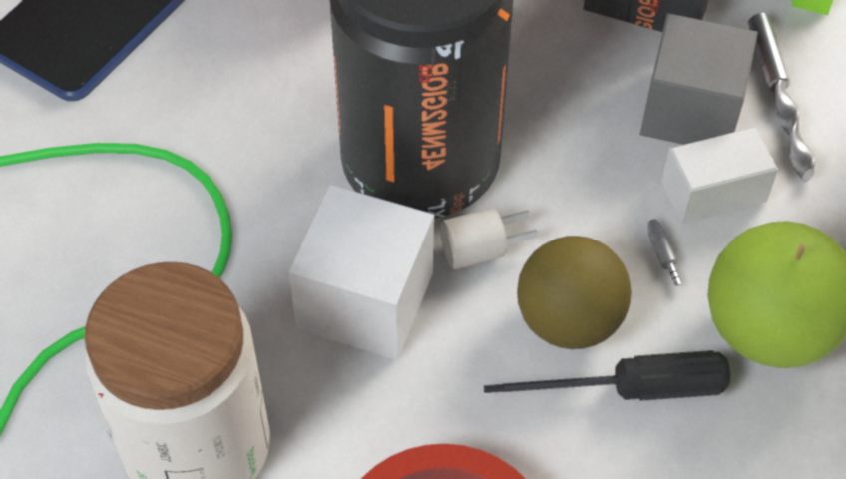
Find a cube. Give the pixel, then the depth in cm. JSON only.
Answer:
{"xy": [697, 81], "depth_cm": 78.1}

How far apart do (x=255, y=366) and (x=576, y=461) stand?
0.17m

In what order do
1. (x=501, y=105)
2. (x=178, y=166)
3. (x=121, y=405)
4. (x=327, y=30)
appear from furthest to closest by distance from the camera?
(x=327, y=30) > (x=178, y=166) > (x=501, y=105) > (x=121, y=405)

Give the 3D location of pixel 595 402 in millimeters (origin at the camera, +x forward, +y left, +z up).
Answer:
(733, -85, -81)

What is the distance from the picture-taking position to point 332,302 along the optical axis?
719 mm

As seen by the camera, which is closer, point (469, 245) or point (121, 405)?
point (121, 405)

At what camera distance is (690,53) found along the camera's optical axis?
2.596ft

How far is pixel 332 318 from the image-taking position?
2.402 ft

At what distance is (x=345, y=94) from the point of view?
73.0cm

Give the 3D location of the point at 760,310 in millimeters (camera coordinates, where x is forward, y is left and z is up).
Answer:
(698, -160, -34)

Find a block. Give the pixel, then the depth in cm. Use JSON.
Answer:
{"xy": [362, 271], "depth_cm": 70.9}

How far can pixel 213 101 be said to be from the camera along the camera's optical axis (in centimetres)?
83.5

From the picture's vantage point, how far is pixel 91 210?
0.80 meters

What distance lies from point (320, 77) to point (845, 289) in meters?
0.32

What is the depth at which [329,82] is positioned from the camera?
84.3 centimetres

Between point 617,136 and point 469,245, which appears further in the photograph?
point 617,136

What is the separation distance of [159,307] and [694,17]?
1.245 ft

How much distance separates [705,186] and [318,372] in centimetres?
22.2

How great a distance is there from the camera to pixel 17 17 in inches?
33.79
